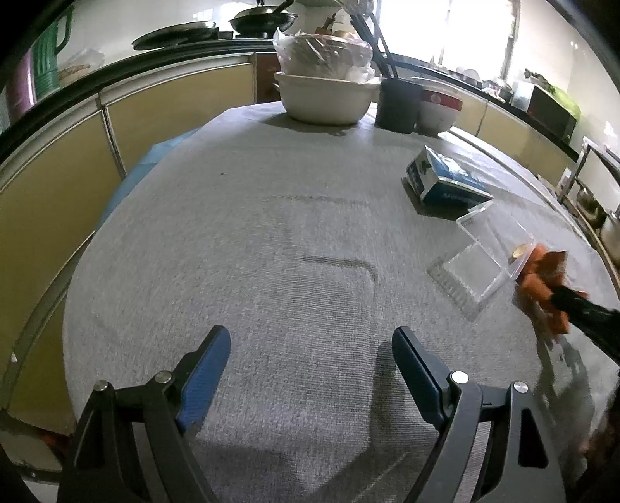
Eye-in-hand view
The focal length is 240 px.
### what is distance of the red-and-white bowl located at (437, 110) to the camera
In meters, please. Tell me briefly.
It's roughly 0.325 m from the lens.

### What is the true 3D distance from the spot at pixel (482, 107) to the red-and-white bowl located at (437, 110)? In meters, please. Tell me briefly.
approx 1.129 m

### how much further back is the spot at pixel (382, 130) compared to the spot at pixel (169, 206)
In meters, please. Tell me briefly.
0.164 m.

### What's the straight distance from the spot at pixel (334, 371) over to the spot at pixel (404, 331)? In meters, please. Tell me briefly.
Just about 0.041 m.

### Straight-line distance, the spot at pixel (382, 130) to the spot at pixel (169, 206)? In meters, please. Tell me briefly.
Estimated: 0.353 m.

